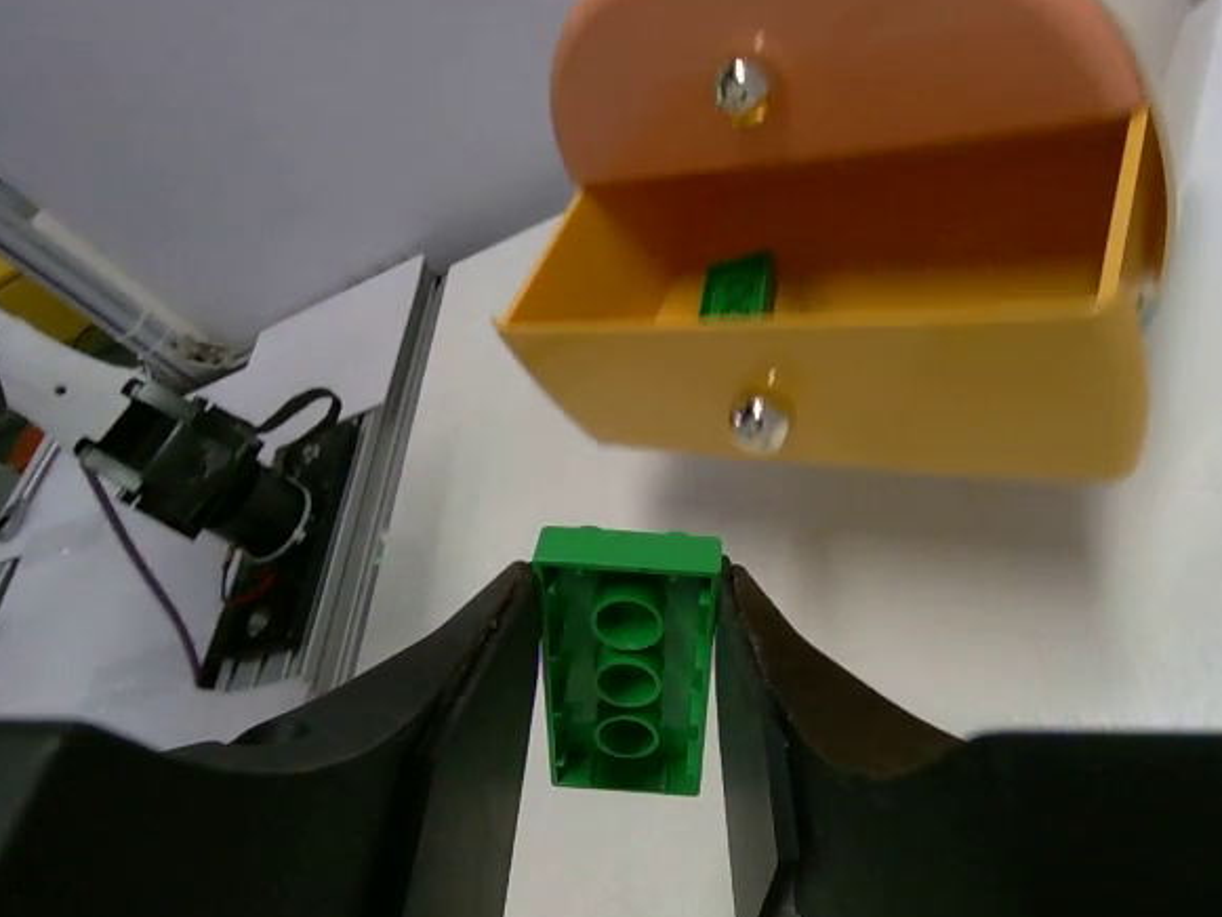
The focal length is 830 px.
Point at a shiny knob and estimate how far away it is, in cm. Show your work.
Position in the image: (760, 425)
Edges: (730, 425), (789, 425)
Size in pixels = 789 − 730 = 59 px
Physical size ≈ 2.0 cm
Distance from the camera = focal length × physical size ÷ size in pixels = 830 × 2.0 ÷ 59 = 28.1 cm
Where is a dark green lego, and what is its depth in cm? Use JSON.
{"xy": [629, 598], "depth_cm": 14.0}
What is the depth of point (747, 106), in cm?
26.2
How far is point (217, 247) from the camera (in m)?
0.789
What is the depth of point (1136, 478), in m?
0.353
